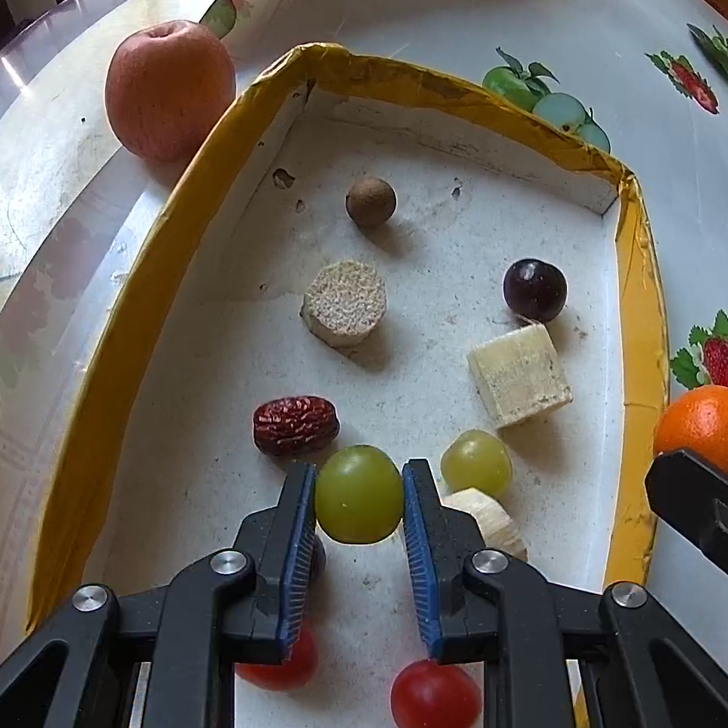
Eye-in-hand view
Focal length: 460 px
### Treating the picture as a map oriented with south at the top, which is further south: the brown round fruit at (371, 201) or the green grape at (359, 495)?
the brown round fruit

### Relative to the small orange at (709, 429), does the dark grape at (535, 290) belong to the background or the foreground of the shot?
the background

### Which of the small orange at (709, 429) or the brown round fruit at (371, 201) would come nearer the other if slid leftward in the camera's view?
the small orange

### Assuming the brown round fruit at (371, 201) and the green grape at (359, 495) were identical in real size, which would cover more pixels, the green grape at (359, 495) or the brown round fruit at (371, 201)?
the green grape

### Which of the dark grape at (535, 290) or the brown round fruit at (371, 201) would a right-to-left scan of the image pass over second?
the brown round fruit

### Suppose the small orange at (709, 429) and the red date were aligned directly in front of the lens, one behind the other. Which would be hidden, the red date or the small orange at (709, 429)?
the red date

